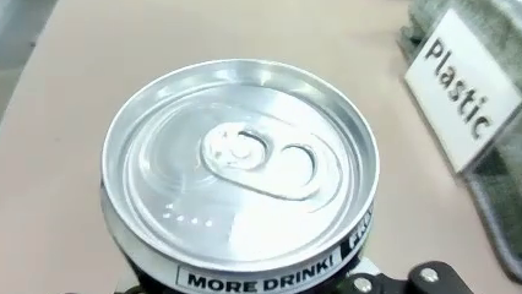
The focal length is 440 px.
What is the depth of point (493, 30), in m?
0.260
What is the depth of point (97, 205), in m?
0.253
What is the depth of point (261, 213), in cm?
9.0
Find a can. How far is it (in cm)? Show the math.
Location: (242, 163)
Edges: (102, 189), (377, 174)
Span in pixels = √((377 - 102)² + (189 - 174)²) = 275 px
Actual span ≈ 6.1 cm
Depth = focal length × actual span / span in pixels = 440 × 6.1 / 275 = 9.8 cm
